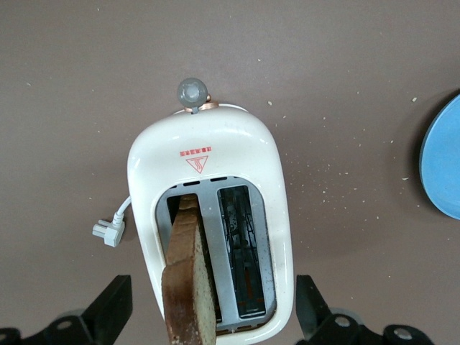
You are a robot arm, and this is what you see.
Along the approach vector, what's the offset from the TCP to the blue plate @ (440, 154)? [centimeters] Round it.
23

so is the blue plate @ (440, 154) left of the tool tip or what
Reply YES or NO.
NO

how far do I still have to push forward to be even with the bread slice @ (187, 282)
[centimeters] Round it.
1

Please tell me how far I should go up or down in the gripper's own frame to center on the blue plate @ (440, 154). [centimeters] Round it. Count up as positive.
7

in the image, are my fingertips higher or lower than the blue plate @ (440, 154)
lower

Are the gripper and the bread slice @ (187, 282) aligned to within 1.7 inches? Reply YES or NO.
YES

